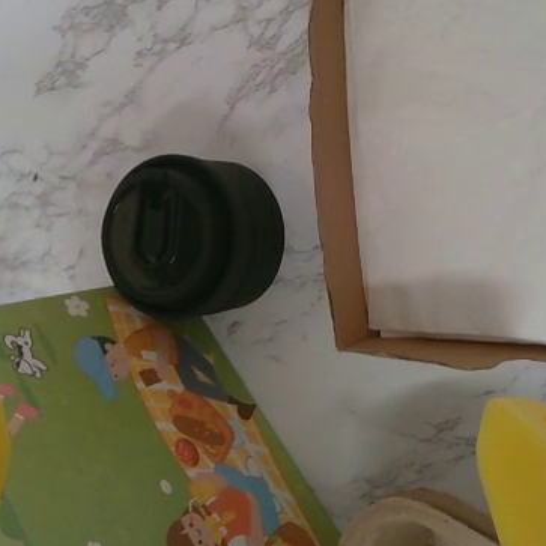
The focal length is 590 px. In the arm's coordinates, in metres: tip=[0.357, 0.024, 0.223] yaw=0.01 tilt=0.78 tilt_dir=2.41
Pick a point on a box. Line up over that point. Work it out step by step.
Box: at (510, 86)
Spot straight below the gripper: (514, 306)
Error right in the image ≈ 0.002 m
Error up in the image ≈ 0.092 m
Image right, in the arm's axes = (cos(yaw), sin(yaw)) = (cos(0.01), sin(0.01)) = (1.000, 0.010)
Image up, in the arm's axes = (-sin(yaw), cos(yaw)) = (-0.010, 1.000)
Move = error right × image right + error up × image up = 0.002 × (1.000, 0.010) + 0.092 × (-0.010, 1.000) = (0.001, 0.092) m
New position = tip + move = (0.357, 0.024) + (0.001, 0.092) = (0.358, 0.116) m
Distance to move = √(0.001² + 0.092²) = 0.092 m
Lined up to begin with (within 0.02 m)? 0.092 ≥ 0.02, so no
